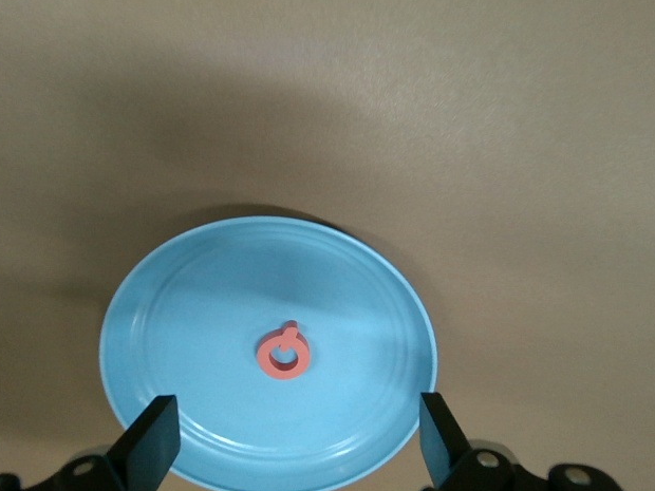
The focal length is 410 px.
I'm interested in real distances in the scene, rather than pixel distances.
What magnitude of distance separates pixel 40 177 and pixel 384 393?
0.783 feet

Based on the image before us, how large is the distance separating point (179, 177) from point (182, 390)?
0.447 feet

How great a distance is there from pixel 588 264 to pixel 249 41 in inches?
9.15

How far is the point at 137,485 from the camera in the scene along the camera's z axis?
0.12 metres

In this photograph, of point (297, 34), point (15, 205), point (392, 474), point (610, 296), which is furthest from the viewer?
point (392, 474)

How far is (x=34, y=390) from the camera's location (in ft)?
0.86

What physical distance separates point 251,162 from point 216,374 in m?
0.14

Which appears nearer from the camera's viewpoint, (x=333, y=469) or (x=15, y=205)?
(x=15, y=205)

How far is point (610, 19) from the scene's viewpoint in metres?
0.20

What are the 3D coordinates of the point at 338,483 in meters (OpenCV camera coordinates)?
(0.007, 0.157, 0.266)

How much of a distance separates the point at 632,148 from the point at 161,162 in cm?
25.9

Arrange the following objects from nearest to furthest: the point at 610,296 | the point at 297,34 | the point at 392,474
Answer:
the point at 297,34, the point at 610,296, the point at 392,474

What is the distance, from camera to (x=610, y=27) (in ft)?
0.67

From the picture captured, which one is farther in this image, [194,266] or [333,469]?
[333,469]

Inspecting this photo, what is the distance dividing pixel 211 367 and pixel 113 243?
0.10m

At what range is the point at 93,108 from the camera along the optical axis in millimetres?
209

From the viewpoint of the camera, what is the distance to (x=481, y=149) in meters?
0.22

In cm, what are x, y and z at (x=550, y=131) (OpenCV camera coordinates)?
(12.1, -6.2, 22.1)

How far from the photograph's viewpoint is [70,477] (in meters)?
0.10

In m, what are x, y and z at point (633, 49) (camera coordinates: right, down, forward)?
(0.156, -0.101, 0.209)

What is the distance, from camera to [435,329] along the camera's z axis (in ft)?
0.85

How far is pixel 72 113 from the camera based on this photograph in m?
0.21

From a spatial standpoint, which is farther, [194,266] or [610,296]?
[610,296]
